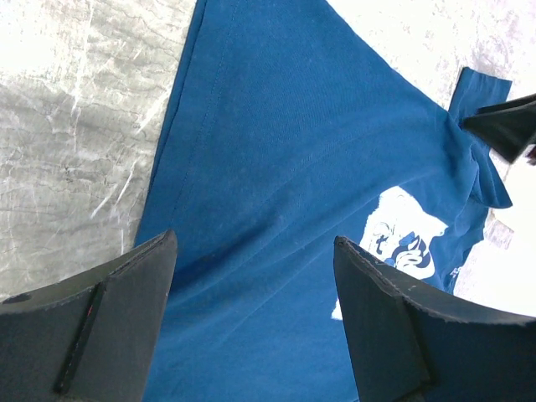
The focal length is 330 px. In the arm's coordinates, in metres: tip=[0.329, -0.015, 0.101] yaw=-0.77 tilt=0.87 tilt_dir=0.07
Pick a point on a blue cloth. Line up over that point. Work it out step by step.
Blue cloth: pixel (291, 125)
Spot straight below the gripper: (176, 200)
Offset right in the picture ≈ 0.095 m
Offset up in the picture ≈ 0.047 m
Picture right, in the arm's axes = (cos(yaw), sin(yaw)) = (cos(-0.77), sin(-0.77)) = (0.718, -0.696)
Picture up, in the arm's axes = (-sin(yaw), cos(yaw)) = (0.696, 0.718)
Move = offset right · picture right + offset up · picture up = 0.095 · (0.718, -0.696) + 0.047 · (0.696, 0.718) = (0.101, -0.032) m
New position = tip + move = (0.329, -0.015) + (0.101, -0.032) = (0.430, -0.047) m
Length of the move = √(0.101² + (-0.032)²) = 0.106 m
Lined up before moving (within 0.02 m)? 0.106 ≥ 0.02, so no
